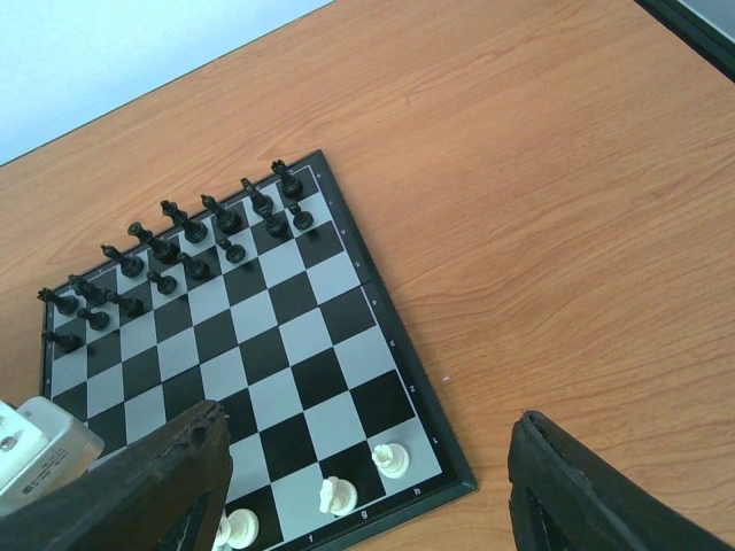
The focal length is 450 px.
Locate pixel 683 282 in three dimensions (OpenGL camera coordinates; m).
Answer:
(0.188, -0.006, -0.264)

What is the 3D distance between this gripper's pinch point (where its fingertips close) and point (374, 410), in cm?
17.7

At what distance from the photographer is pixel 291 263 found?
0.334 m

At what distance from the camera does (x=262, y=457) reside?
27.2 centimetres

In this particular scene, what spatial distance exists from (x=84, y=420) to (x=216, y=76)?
38.2cm

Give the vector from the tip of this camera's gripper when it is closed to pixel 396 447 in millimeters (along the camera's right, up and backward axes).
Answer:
(15, -63, -152)

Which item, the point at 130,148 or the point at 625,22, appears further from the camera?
the point at 130,148

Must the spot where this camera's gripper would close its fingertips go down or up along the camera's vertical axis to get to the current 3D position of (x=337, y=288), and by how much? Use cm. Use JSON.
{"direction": "up", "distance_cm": 2.2}

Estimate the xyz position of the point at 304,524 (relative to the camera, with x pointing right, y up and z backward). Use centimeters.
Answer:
(-3.4, -13.9, -24.7)

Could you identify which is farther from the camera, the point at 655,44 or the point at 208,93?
the point at 208,93

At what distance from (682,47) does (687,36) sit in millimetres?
40

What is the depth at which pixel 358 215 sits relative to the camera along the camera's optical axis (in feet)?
1.172

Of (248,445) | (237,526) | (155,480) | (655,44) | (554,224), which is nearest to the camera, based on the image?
(155,480)

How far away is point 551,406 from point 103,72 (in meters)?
0.595

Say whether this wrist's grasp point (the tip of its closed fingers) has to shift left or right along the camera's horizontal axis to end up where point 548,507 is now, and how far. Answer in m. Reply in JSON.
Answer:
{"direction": "right", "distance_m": 0.029}

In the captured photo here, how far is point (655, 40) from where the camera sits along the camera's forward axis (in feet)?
1.156

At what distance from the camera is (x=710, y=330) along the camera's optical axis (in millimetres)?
248

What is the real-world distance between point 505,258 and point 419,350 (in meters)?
0.085

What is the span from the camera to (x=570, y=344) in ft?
0.874

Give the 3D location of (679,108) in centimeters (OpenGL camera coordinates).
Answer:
(22.3, 11.8, -31.8)

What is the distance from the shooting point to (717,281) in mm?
259

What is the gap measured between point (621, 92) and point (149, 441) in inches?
15.29

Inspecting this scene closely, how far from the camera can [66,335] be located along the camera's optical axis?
35.6 cm

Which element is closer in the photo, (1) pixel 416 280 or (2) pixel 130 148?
(1) pixel 416 280

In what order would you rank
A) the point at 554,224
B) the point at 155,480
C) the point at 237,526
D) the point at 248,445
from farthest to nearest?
the point at 554,224 > the point at 248,445 > the point at 237,526 > the point at 155,480

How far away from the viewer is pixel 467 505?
24.4 cm

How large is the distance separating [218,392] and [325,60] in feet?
1.136
